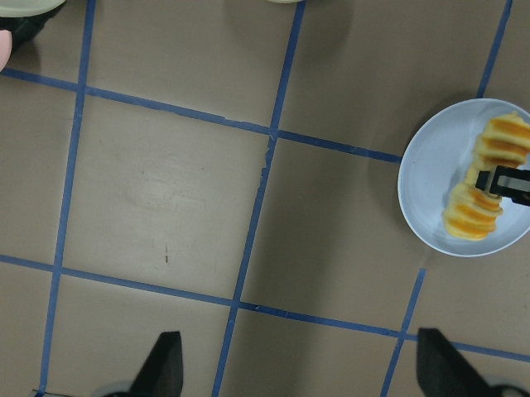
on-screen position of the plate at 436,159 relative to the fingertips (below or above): above
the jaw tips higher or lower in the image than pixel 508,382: higher
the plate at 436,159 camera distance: 0.495 metres
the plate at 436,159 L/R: right
